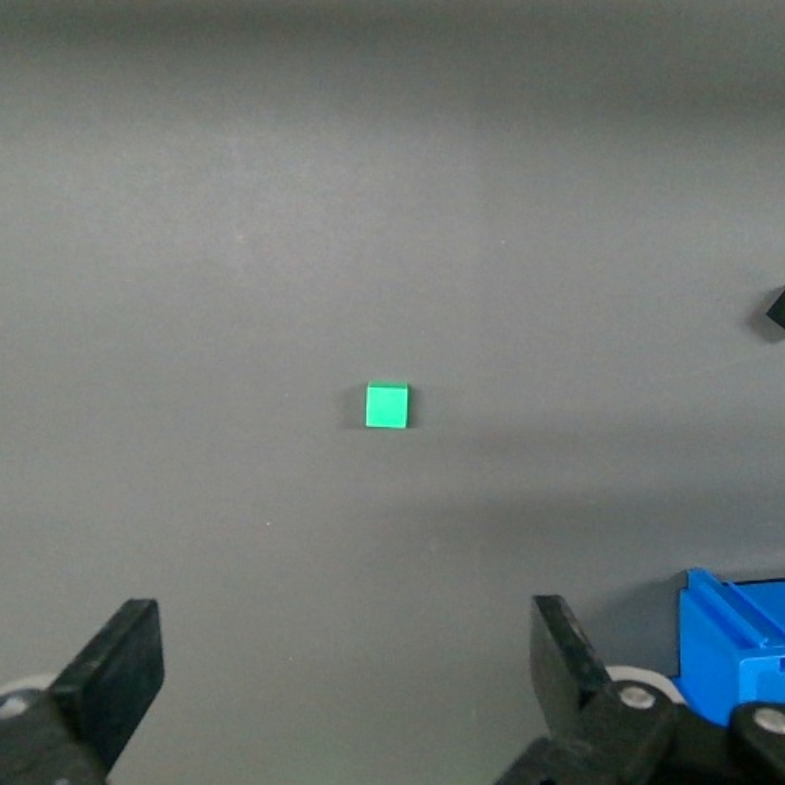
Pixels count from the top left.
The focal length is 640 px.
(1) Compared with the spot now at the image centre, does the blue bin at x=774, y=646 slip out of the picture later or earlier when the camera turns right?
a: later
b: earlier
Solution: a: later
(2) If this image were split down the middle into two tiles, which tile would hold the part of the blue bin at x=774, y=646, left or right?
a: right
b: left
Solution: a: right
